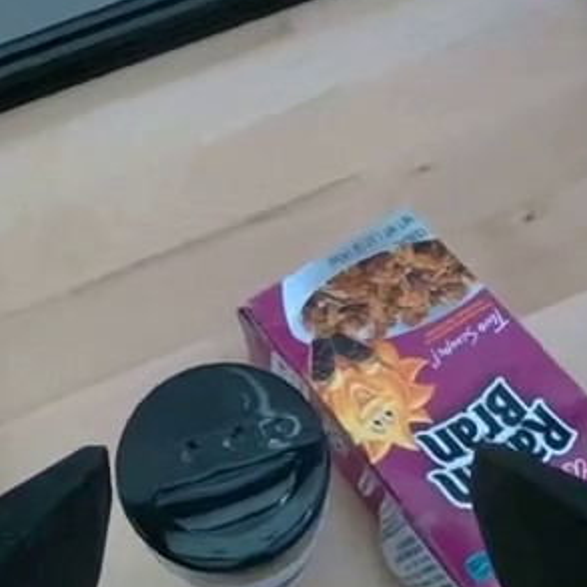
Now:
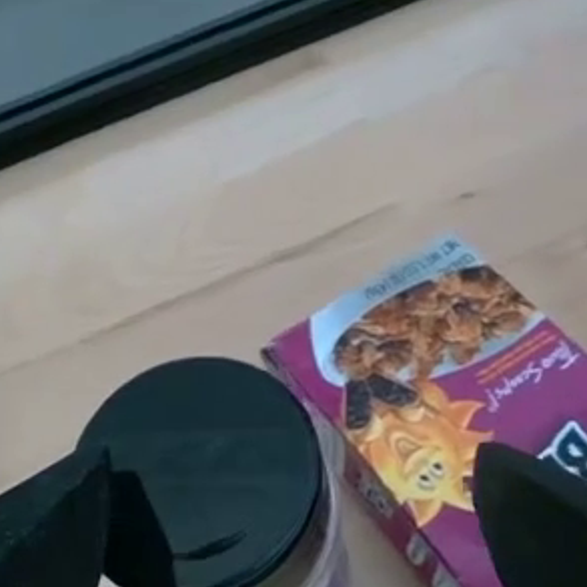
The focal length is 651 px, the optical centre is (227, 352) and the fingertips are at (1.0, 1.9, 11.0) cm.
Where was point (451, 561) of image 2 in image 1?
[397, 490]
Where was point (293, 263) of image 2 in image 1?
[266, 225]
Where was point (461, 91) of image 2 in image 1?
[423, 68]
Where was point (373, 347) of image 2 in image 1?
[336, 309]
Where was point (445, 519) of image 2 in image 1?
[394, 457]
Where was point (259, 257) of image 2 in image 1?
[235, 218]
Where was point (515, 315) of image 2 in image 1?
[458, 285]
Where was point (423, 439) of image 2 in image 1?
[378, 390]
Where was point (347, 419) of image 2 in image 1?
[313, 372]
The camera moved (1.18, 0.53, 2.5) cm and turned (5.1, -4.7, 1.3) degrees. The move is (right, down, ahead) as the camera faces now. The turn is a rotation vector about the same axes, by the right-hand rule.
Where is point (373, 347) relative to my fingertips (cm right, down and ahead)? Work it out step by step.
Same point in image 1: (336, 309)
Lens distortion: small
With the camera's turn undone = (336, 309) rotated by (-5.1, 4.7, -1.3) degrees = (391, 364)
Shift in x = 391 − 373 = 18 px
Pixels from centre = 391 − 227 = 164 px
Depth = (focal length × move right − pixels from centre × move ahead) / shift = (651 × 1.18 − 164 × 2.5) / 18 = (768.18 − 410) / 18 = 358.18 / 18 = 19.9 cm
Right of the camera = (x − centre x) × depth / focal length = (373 − 227) × 19.9 / 651 = 4.5 cm
Down from the camera = (y − centre y) × depth / focal length = (347 − 352) × 19.9 / 651 = -0.2 cm
Offset = (right, down, depth) − fingertips = (4.5, -0.2, 19.9) − (1.0, 1.9, 11.0) = (3.5, -2.1, 8.9) cm
Would closing now pinch that exact spot? no
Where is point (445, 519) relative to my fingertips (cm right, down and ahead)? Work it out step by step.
Same point in image 1: (394, 457)
Lens distortion: small, but the point shifts too little to triangulate reliably
Depth ≈ 16.5 cm
Right of the camera = (x − centre x) × depth / focal length = (445 − 227) × 16.5 / 651 = 5.5 cm
Down from the camera = (y − centre y) × depth / focal length = (519 − 352) × 16.5 / 651 = 4.2 cm
Offset = (right, down, depth) − fingertips = (5.5, 4.2, 16.5) − (1.0, 1.9, 11.0) = (4.5, 2.3, 5.5) cm
Would closing now pinch that exact spot? no
